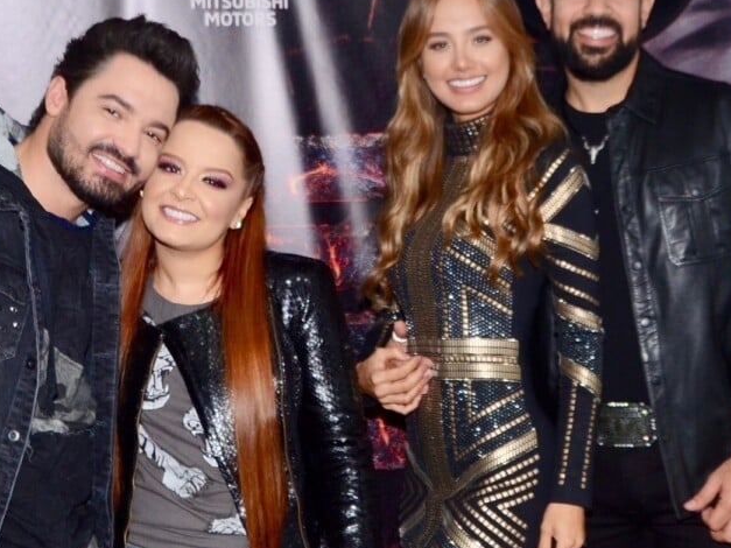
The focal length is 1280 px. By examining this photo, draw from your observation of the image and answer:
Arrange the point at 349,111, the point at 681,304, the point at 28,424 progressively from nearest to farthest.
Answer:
the point at 28,424 < the point at 681,304 < the point at 349,111

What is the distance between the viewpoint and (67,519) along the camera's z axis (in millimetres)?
2563

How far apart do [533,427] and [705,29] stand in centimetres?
151

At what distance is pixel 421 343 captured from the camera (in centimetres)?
293

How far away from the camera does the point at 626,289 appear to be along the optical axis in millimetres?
3072

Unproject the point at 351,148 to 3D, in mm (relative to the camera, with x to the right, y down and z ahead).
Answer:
(-41, -372, 3797)

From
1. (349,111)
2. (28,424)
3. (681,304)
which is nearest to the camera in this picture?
(28,424)

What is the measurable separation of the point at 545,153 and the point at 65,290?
1095mm

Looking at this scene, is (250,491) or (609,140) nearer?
(250,491)

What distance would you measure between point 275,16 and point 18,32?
29.3 inches

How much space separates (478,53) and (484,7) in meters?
0.10

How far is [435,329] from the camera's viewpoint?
289 cm

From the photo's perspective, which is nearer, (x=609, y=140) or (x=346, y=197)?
(x=609, y=140)

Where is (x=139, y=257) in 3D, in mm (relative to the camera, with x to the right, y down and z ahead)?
(-501, -38, 2833)

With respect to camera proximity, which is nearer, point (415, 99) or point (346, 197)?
point (415, 99)

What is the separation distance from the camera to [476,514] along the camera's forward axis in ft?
9.21

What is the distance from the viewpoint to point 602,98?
318cm

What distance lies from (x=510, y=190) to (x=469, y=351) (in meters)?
0.37

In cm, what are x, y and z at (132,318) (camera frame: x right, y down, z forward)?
(-50, 10, 276)

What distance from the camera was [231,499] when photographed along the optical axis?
106 inches

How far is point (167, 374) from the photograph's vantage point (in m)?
2.73

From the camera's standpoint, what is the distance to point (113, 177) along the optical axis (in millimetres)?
2609

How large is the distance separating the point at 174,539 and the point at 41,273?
0.63 m
